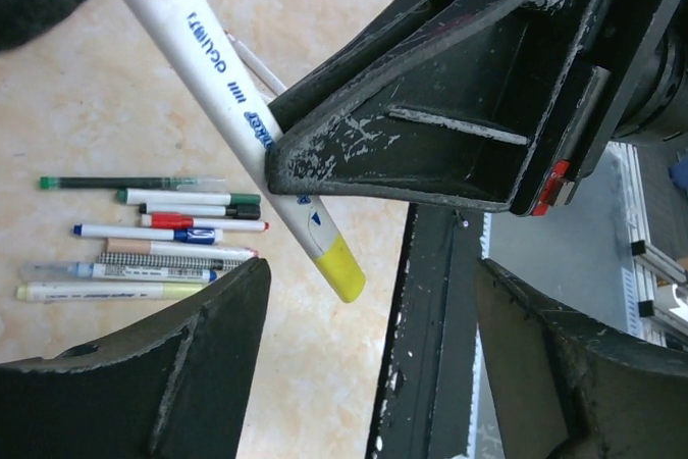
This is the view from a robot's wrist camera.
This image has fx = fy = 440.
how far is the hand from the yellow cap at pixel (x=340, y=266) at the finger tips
10 mm
